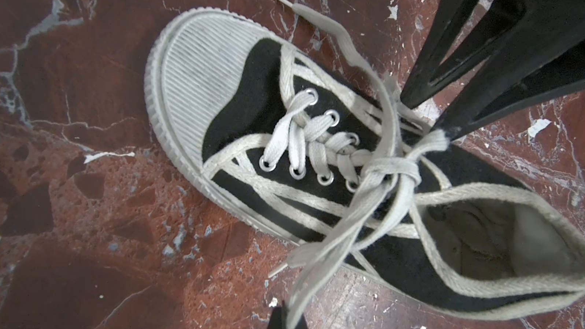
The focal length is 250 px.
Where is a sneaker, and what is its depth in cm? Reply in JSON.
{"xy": [313, 163], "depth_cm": 12.4}
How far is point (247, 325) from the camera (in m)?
0.158
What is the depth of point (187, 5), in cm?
16.1
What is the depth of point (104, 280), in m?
0.144
